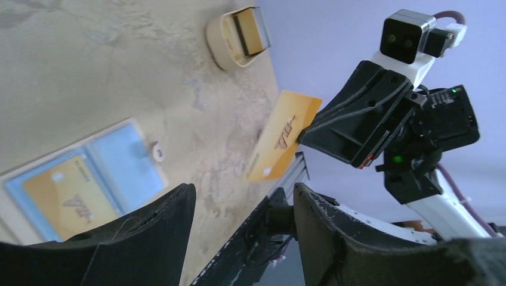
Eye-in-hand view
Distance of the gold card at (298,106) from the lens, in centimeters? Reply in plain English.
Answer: The z-distance from the camera to the gold card at (298,106) is 20.3 cm.
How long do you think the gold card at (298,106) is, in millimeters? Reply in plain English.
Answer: In the real world, the longest dimension of the gold card at (298,106) is about 81 mm.
